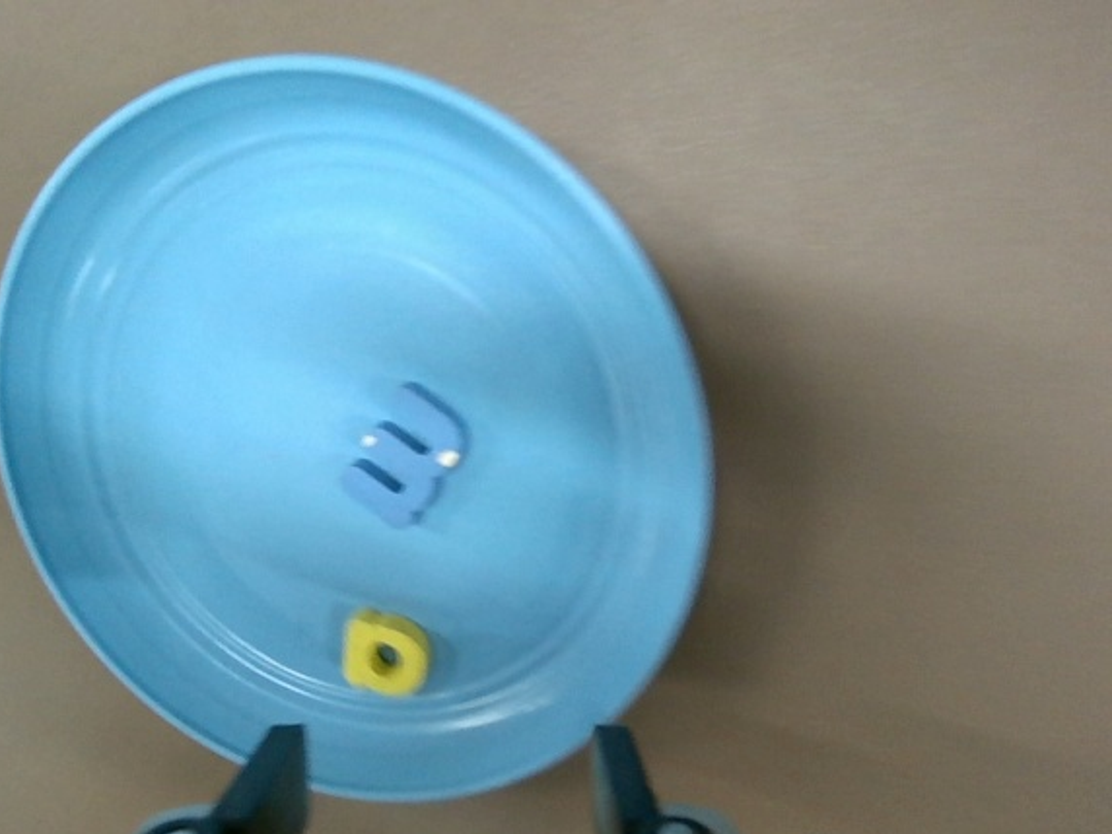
- Give me the range from the camera to the blue plate.
A) 0.058 m B) 0.362 m C) 0.197 m D) 0.107 m
- C
- Hey, how wide's the blue plate?
A) 0.374 m B) 0.192 m
- B
